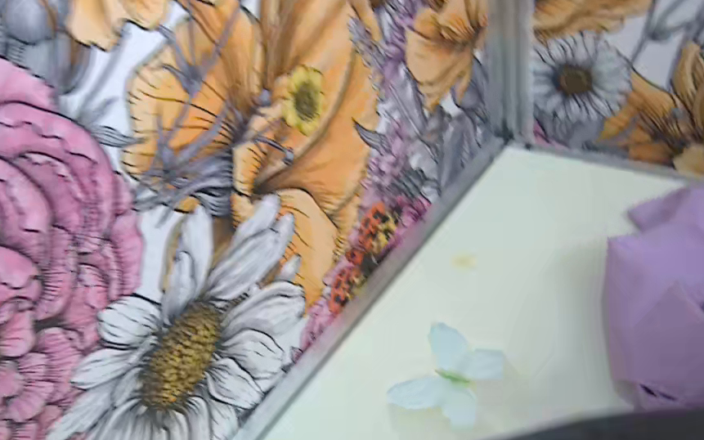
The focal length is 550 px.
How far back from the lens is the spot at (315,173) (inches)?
22.7 inches
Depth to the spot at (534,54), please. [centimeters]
81.1 centimeters
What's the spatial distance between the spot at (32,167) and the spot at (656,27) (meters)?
0.678 meters
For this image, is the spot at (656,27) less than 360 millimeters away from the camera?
no
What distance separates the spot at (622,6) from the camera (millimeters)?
714 millimeters
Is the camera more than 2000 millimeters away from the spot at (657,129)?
no
